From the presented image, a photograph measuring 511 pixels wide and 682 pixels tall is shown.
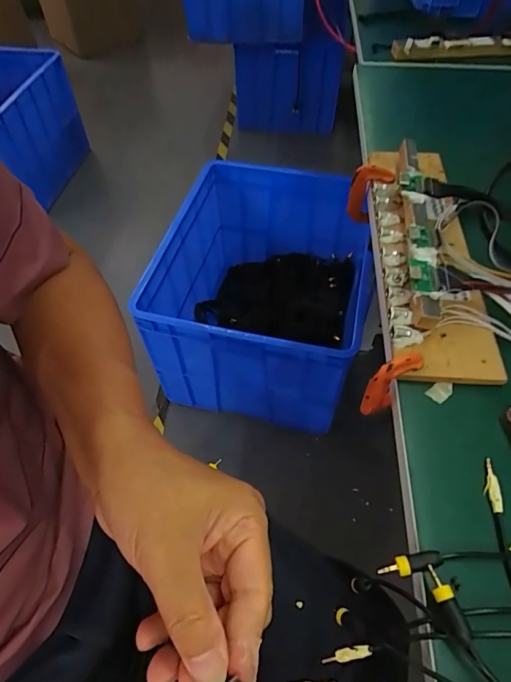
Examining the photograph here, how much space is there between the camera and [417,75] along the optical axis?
2.673 feet

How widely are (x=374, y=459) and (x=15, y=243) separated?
3.127ft

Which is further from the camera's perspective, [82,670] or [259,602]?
[82,670]

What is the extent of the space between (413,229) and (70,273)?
1.112 feet

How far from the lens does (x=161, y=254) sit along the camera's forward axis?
1.039m

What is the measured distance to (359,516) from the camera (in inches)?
40.25

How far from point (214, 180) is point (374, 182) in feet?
2.710

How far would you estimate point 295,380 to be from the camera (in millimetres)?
934

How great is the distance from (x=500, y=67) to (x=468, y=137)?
0.688 feet

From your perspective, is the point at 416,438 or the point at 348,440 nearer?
the point at 416,438

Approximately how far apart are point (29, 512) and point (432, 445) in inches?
13.70

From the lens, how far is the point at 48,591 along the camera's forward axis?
0.360 metres

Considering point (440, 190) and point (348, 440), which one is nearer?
point (440, 190)

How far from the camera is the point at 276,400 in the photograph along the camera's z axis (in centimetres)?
100.8

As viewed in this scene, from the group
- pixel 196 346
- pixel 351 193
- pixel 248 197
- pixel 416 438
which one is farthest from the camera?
pixel 248 197

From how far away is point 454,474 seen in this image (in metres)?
0.385

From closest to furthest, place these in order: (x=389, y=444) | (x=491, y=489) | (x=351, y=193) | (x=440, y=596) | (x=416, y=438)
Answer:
1. (x=440, y=596)
2. (x=491, y=489)
3. (x=416, y=438)
4. (x=351, y=193)
5. (x=389, y=444)

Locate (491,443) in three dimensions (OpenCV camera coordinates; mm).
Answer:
(205, 90, 365)

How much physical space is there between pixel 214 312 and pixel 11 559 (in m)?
1.054

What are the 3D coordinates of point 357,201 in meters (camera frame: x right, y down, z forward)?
(0.141, -0.193, 0.580)

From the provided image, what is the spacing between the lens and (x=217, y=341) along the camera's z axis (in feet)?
2.929

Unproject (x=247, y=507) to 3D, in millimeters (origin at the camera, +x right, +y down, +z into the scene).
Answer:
(-4, 86, 217)

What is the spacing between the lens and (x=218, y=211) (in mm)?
1351
